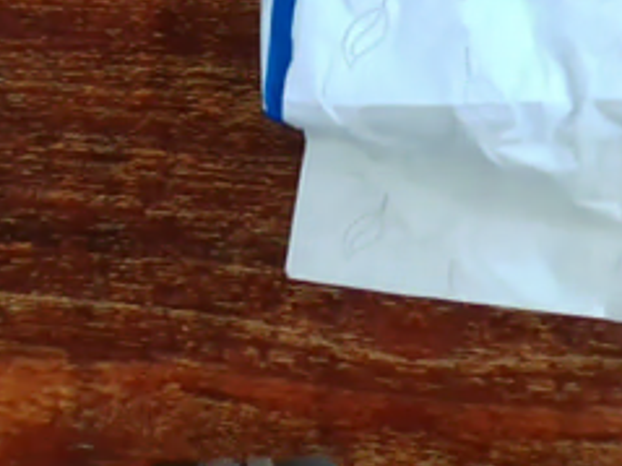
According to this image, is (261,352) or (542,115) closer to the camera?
(542,115)

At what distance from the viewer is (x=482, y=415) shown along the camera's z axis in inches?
15.58

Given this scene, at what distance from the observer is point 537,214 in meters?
0.382

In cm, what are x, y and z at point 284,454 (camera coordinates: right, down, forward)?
(-0.9, 7.3, 39.2)

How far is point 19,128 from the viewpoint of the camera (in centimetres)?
38.6

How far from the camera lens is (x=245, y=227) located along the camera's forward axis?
1.281ft

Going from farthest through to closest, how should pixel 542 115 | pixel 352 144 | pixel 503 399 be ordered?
1. pixel 503 399
2. pixel 352 144
3. pixel 542 115

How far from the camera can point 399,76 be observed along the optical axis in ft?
1.124

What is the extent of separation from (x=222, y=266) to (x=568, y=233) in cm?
11.4

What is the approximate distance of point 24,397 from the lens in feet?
1.276

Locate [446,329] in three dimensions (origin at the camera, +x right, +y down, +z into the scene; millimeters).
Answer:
(45, 32, 395)

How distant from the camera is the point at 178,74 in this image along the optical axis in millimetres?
388

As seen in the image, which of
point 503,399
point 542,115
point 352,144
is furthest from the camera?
point 503,399

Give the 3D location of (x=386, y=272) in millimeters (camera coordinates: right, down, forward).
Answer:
(25, 13, 391)

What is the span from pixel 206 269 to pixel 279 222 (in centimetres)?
2.9

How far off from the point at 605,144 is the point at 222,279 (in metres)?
0.129

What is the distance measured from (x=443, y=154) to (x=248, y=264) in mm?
76

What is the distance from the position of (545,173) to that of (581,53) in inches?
1.51

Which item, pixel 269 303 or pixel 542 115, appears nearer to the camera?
pixel 542 115

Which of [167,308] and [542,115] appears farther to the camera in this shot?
[167,308]

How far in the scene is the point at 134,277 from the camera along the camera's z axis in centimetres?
38.9

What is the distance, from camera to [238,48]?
1.274 feet

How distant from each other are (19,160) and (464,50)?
0.151 metres
